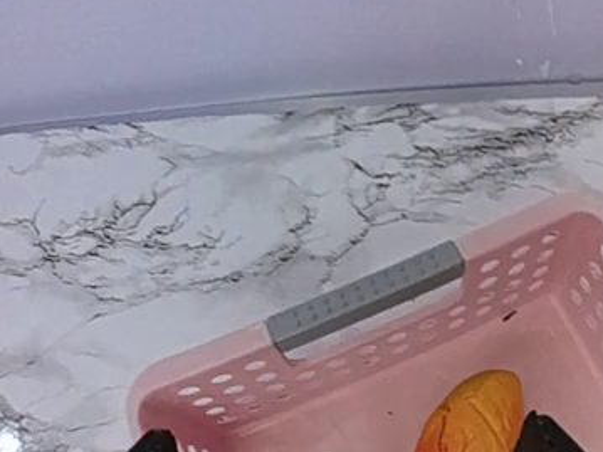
What's the depth to the spot at (x=247, y=148)? (in cm) Tell me briefly. -> The scene depth at the spot at (x=247, y=148) is 37.1 centimeters.
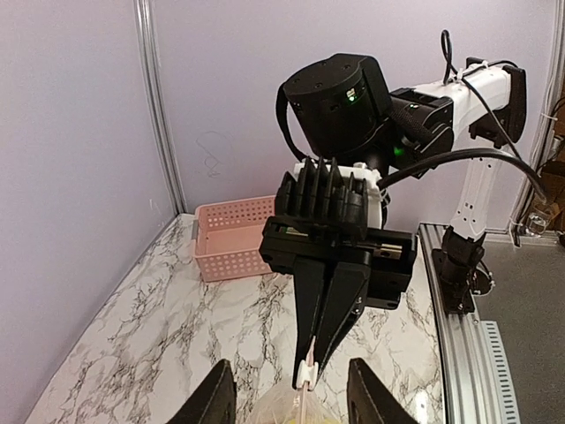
What's the depth to the spot at (x=212, y=149)? (in cm) Tell me briefly. -> The scene depth at the spot at (x=212, y=149) is 79.2 centimeters.
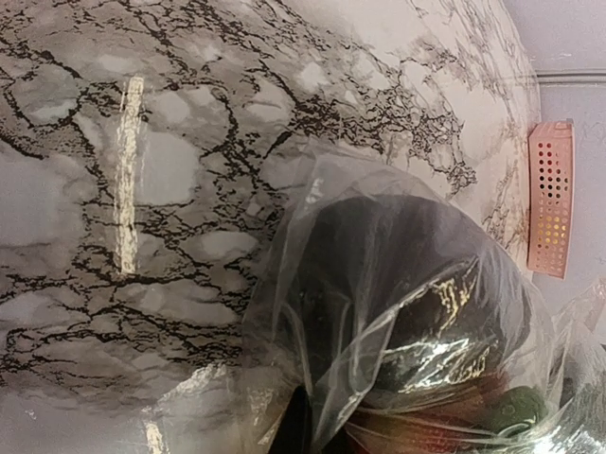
What's the depth to the spot at (x=537, y=231)? (in cm) Tell me briefly. -> The scene depth at the spot at (x=537, y=231) is 49.2 centimeters.
